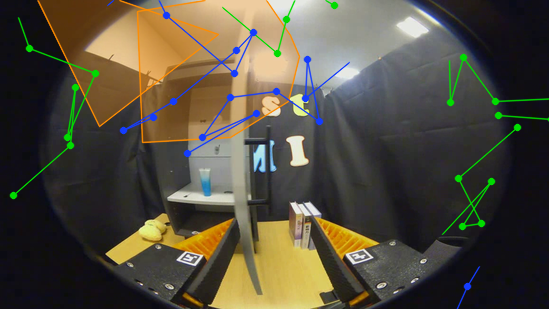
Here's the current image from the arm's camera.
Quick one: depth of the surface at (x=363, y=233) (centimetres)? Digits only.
75.8

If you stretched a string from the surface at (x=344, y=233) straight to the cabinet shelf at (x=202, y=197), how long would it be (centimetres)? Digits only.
56.4

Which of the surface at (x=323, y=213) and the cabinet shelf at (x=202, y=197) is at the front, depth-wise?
cabinet shelf at (x=202, y=197)

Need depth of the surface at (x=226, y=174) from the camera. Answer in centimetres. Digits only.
75.1

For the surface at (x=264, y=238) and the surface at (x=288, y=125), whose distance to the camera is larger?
surface at (x=288, y=125)

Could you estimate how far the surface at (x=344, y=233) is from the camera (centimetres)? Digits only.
10.3

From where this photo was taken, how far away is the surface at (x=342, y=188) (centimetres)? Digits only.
103.0

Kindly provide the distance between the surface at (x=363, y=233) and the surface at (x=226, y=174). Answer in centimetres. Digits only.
94.0

